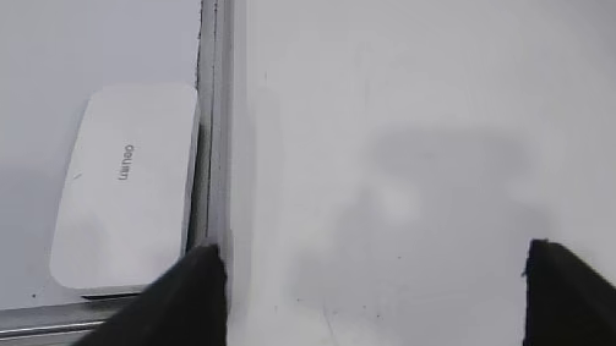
Query: To pick up the eraser, how wide is it across (cm)? Reply in plain English.
Result: The estimated width of the eraser is 6.4 cm.
Query: What distance is the eraser from the camera at (cm)? Reply in plain English.
Result: Measured from the camera, the eraser is 30.9 cm away.
